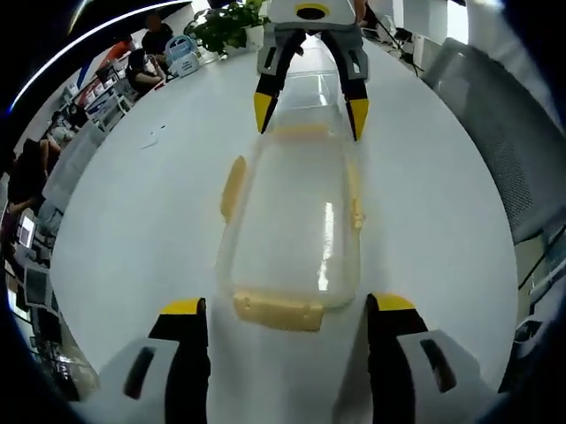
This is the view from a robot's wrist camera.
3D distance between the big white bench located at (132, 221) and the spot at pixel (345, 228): 26.5 centimeters.
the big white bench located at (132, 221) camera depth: 19.3 centimeters.
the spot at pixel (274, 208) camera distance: 16.6 centimeters.
